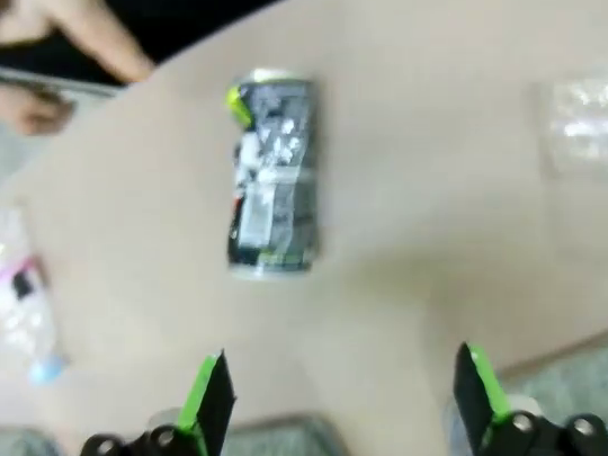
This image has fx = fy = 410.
Find the distance between pixel [297, 160] and the camera. Report lengths in cm.
22.0 cm
Check if pixel [499, 414] is closer to camera than pixel [166, 322].
Yes
How long would a straight line from pixel [543, 62] to pixel [546, 394] be? Report lengths in cm.
19.7 cm
Does pixel [503, 230] lie beyond 60 cm of the camera?
No
What's the distance to pixel [546, 394] from the camera position? Report lengths in cm.
19.2 cm
distance from camera to pixel [543, 62]? Report lengths in cm.
20.8 cm
Is pixel [381, 23] out past 40 cm from the camera?
No
How far is pixel [166, 322] from pixel [503, 230]? Report lengths in cm.
24.9 cm
